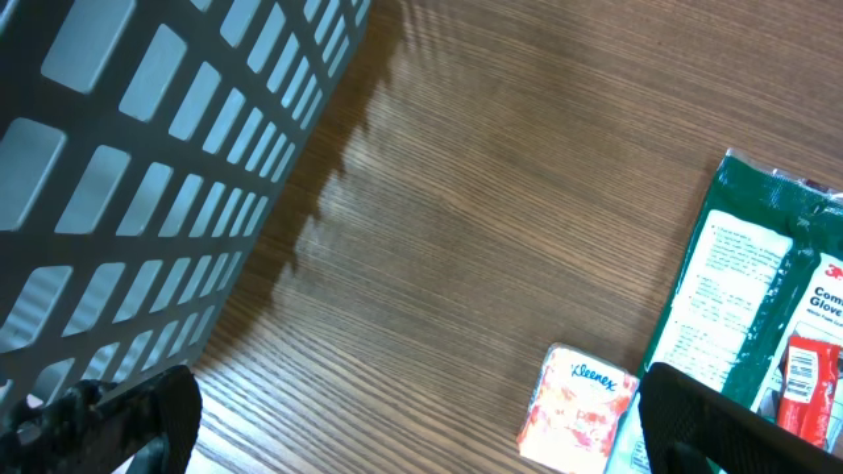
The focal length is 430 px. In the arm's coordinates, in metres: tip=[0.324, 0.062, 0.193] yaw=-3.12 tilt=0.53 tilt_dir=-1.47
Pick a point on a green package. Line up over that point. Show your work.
Green package: at (756, 294)
Where the gripper would land: (435, 308)
Offset right in the picture ≈ 0.210 m
Offset up in the picture ≈ 0.012 m
Picture right, in the arm's axes = (cos(yaw), sin(yaw)) = (cos(-3.12), sin(-3.12)) = (-1.000, -0.022)
Picture up, in the arm's axes = (-sin(yaw), cos(yaw)) = (0.022, -1.000)
Move = offset right · picture right + offset up · picture up = 0.210 · (-1.000, -0.022) + 0.012 · (0.022, -1.000) = (-0.210, -0.017) m
Target = tip + move = (0.324, 0.062) + (-0.210, -0.017) = (0.114, 0.045) m
Distance to move = √((-0.210)² + (-0.017)²) = 0.211 m
Lined up before moving (within 0.02 m)? 0.211 ≥ 0.02, so no
